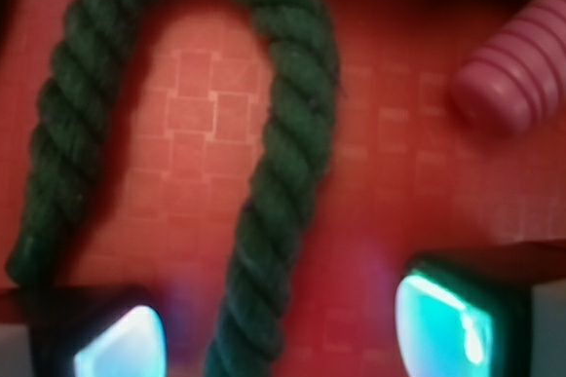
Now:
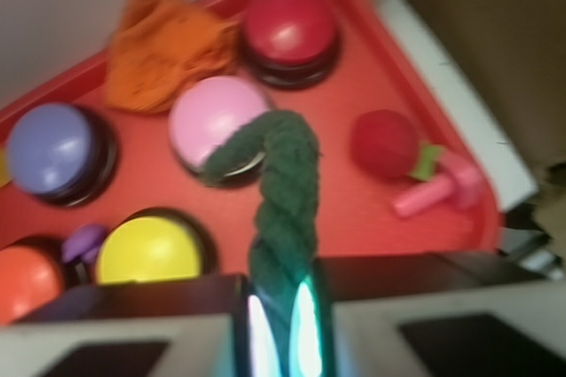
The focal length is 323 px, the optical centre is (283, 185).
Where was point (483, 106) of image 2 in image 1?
out of view
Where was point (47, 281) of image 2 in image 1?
out of view
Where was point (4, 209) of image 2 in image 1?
out of view
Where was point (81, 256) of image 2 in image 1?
out of view
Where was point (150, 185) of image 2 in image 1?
out of view
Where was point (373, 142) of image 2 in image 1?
out of view
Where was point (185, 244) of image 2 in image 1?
out of view
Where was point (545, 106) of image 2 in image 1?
out of view
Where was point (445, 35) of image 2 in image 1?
out of view
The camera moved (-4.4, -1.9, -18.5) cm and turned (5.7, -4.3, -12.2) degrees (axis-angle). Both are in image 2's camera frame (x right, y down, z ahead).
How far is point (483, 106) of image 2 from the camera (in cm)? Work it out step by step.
Same point in image 1: out of view, so can't triangulate
Estimated depth ≈ 27.0 cm
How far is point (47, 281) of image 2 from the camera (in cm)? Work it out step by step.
Same point in image 1: out of view, so can't triangulate
Estimated depth ≈ 21.7 cm
